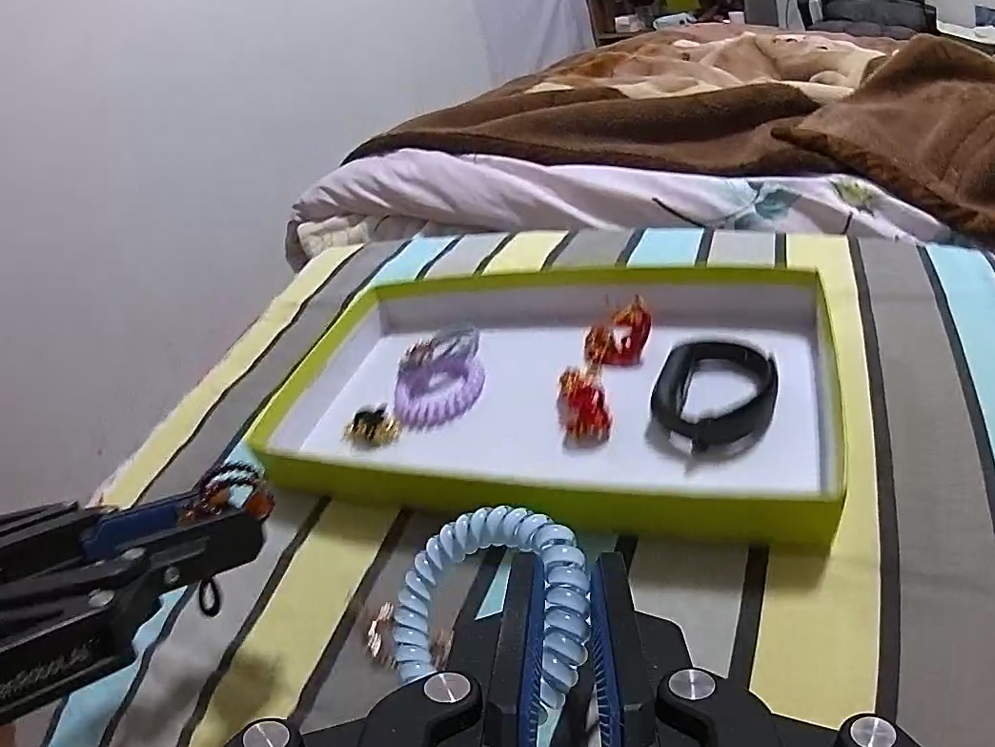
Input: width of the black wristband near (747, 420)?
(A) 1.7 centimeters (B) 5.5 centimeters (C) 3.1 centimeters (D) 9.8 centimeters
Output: B
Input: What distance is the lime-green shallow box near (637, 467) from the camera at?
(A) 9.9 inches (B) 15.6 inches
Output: A
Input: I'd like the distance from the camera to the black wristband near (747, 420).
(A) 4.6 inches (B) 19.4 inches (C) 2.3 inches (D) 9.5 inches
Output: D
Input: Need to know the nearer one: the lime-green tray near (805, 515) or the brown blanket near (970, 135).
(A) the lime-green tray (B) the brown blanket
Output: A
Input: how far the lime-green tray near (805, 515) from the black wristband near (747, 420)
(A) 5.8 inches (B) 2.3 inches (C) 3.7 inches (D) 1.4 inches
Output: B
